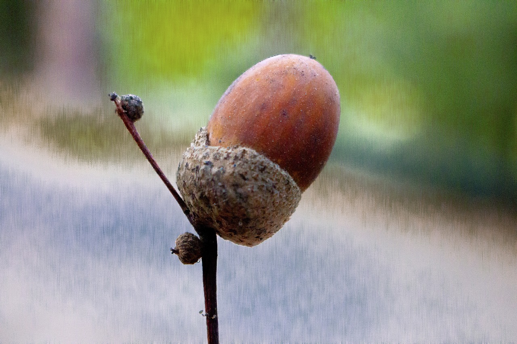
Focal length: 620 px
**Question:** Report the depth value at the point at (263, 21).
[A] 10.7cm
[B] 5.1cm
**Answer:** [A] 10.7cm

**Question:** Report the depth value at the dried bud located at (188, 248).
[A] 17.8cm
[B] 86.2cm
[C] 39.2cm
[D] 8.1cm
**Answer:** [D] 8.1cm

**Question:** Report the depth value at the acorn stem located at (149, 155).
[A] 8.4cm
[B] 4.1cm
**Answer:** [A] 8.4cm

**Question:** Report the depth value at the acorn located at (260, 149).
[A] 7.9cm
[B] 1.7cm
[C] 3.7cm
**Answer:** [A] 7.9cm

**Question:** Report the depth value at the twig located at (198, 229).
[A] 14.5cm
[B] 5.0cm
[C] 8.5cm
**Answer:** [C] 8.5cm

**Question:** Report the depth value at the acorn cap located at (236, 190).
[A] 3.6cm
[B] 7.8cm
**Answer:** [B] 7.8cm

